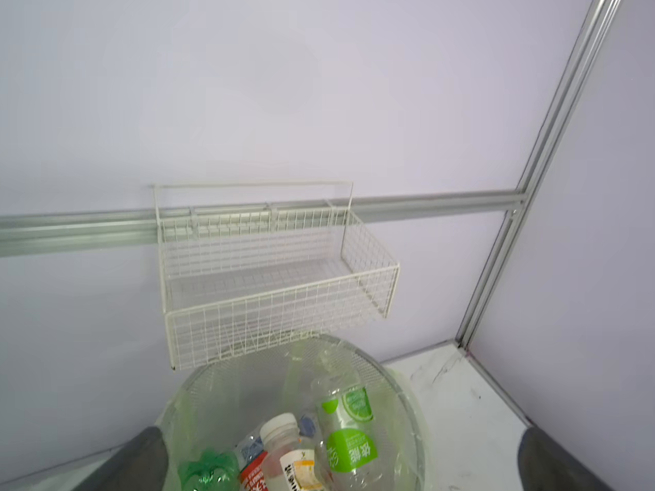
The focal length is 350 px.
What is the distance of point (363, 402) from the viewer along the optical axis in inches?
16.08

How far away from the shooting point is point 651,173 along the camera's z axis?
54.5 cm

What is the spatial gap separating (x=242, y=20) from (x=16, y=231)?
0.315 metres

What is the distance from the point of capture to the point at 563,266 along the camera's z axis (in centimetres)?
68.8

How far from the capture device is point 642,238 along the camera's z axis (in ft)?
1.846

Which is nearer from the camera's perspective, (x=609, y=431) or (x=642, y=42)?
(x=642, y=42)

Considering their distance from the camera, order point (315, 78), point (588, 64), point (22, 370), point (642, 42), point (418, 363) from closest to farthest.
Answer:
point (315, 78) → point (22, 370) → point (642, 42) → point (588, 64) → point (418, 363)

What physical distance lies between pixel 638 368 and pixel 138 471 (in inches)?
31.17

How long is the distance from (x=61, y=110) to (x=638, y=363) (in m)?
0.900

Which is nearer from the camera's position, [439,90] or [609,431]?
[439,90]

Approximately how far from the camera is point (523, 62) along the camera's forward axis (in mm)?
569

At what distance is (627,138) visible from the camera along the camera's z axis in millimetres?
569

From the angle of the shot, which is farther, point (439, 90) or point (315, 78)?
point (439, 90)

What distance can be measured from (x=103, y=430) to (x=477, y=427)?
2.266 feet

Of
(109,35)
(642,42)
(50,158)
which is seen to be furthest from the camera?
(642,42)

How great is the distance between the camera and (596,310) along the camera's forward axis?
0.638 metres

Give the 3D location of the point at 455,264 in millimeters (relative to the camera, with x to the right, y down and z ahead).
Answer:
(289, 40, 769)

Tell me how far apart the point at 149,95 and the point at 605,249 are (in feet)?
2.473

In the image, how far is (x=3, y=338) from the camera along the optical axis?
0.448 metres

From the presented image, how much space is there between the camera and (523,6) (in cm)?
51.7

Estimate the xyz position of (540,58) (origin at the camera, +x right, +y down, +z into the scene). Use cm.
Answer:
(36.6, -30.0, 58.2)

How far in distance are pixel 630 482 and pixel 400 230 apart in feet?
2.012

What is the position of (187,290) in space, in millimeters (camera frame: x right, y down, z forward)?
(-199, 62, 513)
